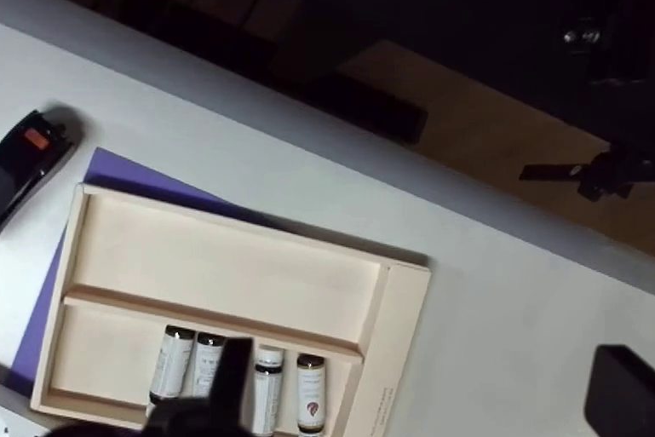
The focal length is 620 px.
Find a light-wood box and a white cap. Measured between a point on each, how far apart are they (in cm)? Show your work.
Light-wood box: pixel (174, 265), depth ~ 50.1 cm
White cap: pixel (268, 354), depth ~ 51.3 cm
Offset across the image ~ 10.5 cm
Depth offset = 51.3 - 50.1 = 1.2 cm
Distance = sqrt(offset across the image**2 + depth offset**2) = sqrt(10.5**2 + 1.2**2) = 10.6 cm
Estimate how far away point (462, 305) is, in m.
0.562
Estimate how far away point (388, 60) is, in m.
1.245
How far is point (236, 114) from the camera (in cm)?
49.1
